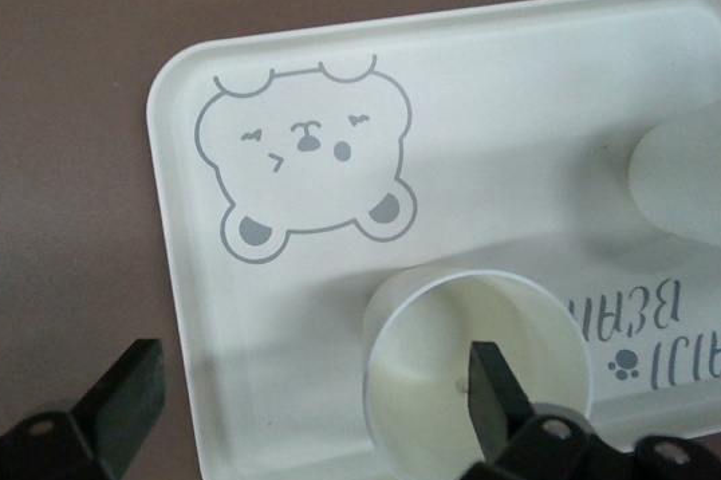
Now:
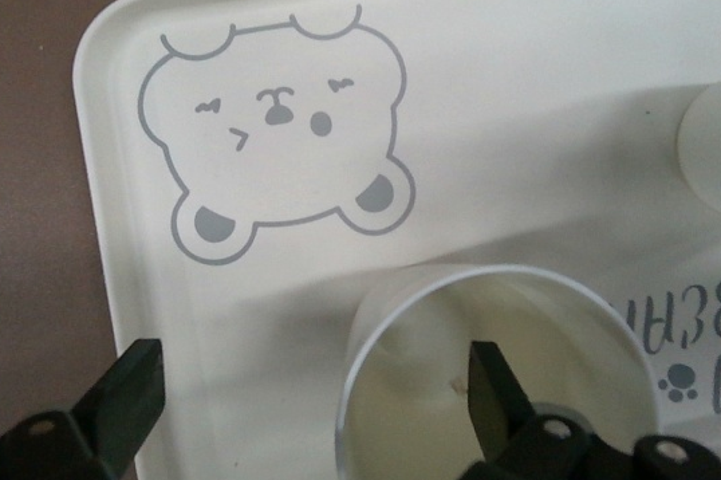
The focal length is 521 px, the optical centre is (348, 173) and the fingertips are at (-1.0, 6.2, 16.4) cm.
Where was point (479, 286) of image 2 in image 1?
[465, 285]
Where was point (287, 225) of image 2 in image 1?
[313, 233]
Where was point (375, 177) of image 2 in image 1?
[385, 195]
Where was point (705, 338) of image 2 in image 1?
[646, 329]
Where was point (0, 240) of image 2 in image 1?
[82, 241]
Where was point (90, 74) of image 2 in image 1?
[159, 109]
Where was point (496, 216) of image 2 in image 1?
[481, 228]
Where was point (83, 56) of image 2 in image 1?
[154, 96]
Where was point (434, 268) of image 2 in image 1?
[431, 270]
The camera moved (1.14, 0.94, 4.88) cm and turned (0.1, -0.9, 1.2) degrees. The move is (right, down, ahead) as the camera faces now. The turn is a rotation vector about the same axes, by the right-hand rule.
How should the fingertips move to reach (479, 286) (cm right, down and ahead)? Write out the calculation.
Same point in image 1: (465, 285)
Lens distortion: small
With the camera's turn undone = (465, 285) rotated by (-0.1, 0.9, -1.2) degrees = (476, 284)
Parallax in x = 476 − 479 = -3 px, too small to triangulate
Estimated depth ≈ 19.7 cm
Right of the camera = (x − centre x) × depth / focal length = (479 − 348) × 19.7 / 521 = 5.0 cm
Down from the camera = (y − centre y) × depth / focal length = (286 − 173) × 19.7 / 521 = 4.3 cm
From the fingertips = (right, down, depth) − fingertips = (5.0, 4.3, 19.7) − (-1.0, 6.2, 16.4) = (6.0, -1.9, 3.3) cm
Would the fingertips close on that exact spot? no
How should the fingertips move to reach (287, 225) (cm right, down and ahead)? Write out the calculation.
Same point in image 1: (313, 233)
Lens distortion: small
With the camera's turn undone = (313, 233) rotated by (-0.1, 0.9, -1.2) degrees = (322, 235)
Parallax in x = 322 − 287 = 35 px
Pixels from centre = 322 − 348 = -26 px
Depth = (focal length × move right − pixels from centre × move ahead) / parallax = (521 × 1.14 − (-26) × 4.88) / 35 = (593.94 − (-126.88)) / 35 = 720.82 / 35 = 20.6 cm
Right of the camera = (x − centre x) × depth / focal length = (287 − 348) × 20.6 / 521 = -2.4 cm
Down from the camera = (y − centre y) × depth / focal length = (225 − 173) × 20.6 / 521 = 2.1 cm
From the fingertips = (right, down, depth) − fingertips = (-2.4, 2.1, 20.6) − (-1.0, 6.2, 16.4) = (-1.4, -4.1, 4.2) cm
Would the fingertips close on that exact spot? no
